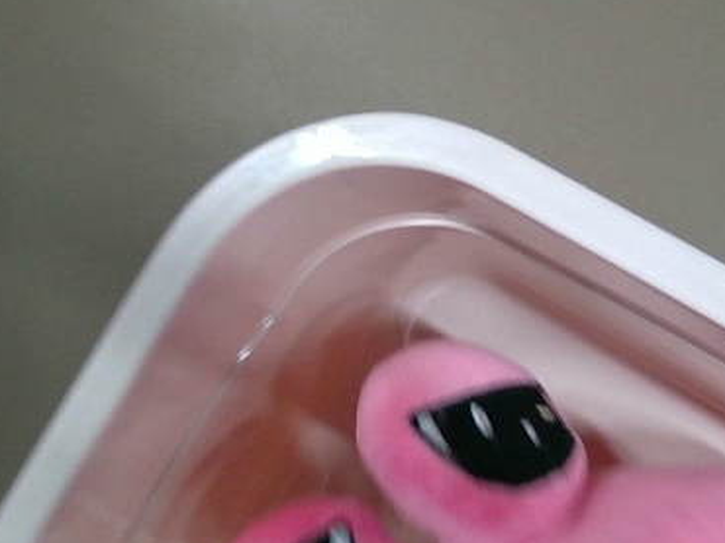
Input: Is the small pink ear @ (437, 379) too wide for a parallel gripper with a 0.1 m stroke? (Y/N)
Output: N.
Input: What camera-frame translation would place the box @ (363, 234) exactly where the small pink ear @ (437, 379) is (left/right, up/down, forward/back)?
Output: Right: 0.021 m, down: 0.043 m and forward: 0.007 m.
